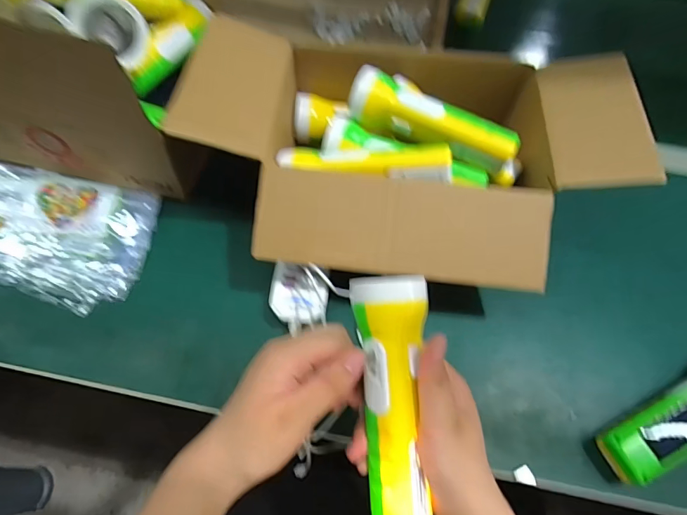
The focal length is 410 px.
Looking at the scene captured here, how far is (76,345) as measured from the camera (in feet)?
1.330

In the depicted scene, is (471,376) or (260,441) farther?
(471,376)

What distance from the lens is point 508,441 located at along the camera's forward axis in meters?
0.367

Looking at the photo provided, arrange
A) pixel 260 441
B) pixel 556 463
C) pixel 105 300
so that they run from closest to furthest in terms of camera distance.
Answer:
pixel 260 441 < pixel 556 463 < pixel 105 300

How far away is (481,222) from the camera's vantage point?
37.1 centimetres

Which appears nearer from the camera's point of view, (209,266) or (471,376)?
(471,376)

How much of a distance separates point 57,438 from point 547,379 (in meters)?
1.108

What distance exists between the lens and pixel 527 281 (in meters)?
0.360

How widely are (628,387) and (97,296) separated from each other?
1.752 ft

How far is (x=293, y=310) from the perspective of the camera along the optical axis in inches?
15.40

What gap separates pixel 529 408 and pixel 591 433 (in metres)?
0.056

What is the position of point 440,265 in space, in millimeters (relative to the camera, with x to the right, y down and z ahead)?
(89, 7, 373)

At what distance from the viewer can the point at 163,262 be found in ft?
1.463

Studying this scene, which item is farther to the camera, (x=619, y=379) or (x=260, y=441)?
(x=619, y=379)

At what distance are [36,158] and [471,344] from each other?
20.15 inches

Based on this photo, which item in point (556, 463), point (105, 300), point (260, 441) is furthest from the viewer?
point (105, 300)

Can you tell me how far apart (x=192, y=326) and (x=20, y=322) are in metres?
0.169

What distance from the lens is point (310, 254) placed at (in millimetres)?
362

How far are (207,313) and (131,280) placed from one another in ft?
0.298

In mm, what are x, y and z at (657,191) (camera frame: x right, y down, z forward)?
(475, -99, 608)

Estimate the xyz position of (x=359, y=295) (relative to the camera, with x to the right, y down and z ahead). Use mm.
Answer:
(11, 26, 281)

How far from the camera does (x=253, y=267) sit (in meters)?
0.441

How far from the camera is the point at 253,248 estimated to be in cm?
36.5
